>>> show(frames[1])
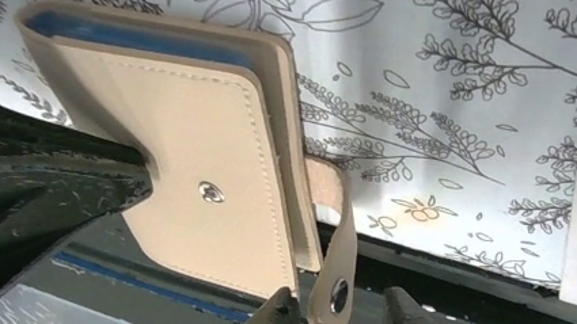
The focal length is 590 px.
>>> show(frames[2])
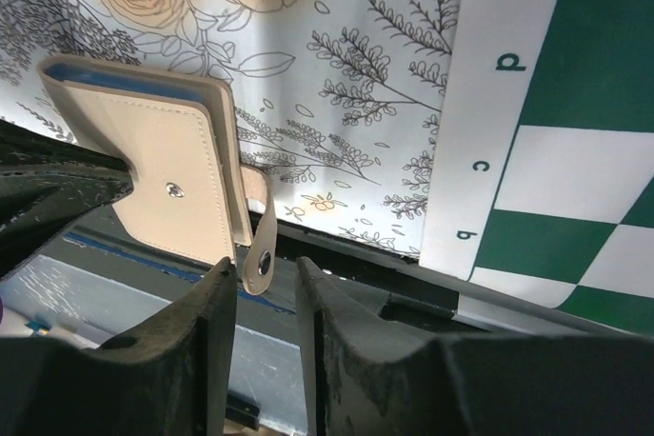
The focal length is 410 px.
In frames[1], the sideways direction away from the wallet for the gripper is right.
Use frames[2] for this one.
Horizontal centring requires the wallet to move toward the right.
